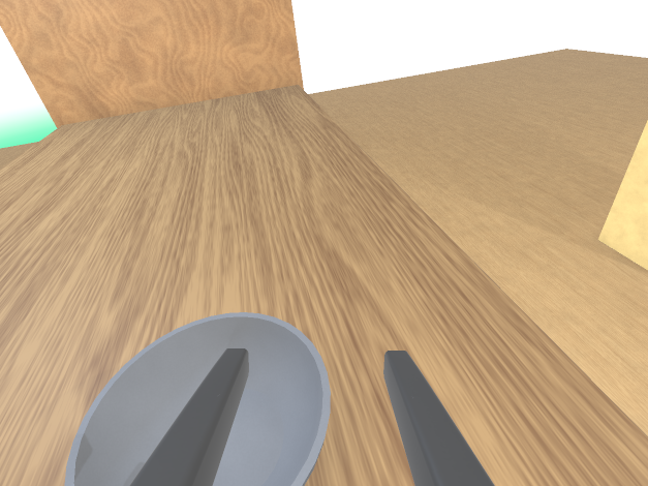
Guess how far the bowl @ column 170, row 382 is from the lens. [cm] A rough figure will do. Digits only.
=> 17
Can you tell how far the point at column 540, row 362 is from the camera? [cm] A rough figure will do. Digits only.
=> 17
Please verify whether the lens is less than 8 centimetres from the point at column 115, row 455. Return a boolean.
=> False
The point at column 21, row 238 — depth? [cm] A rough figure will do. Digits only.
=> 34
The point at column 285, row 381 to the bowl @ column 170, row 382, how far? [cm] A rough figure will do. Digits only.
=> 6
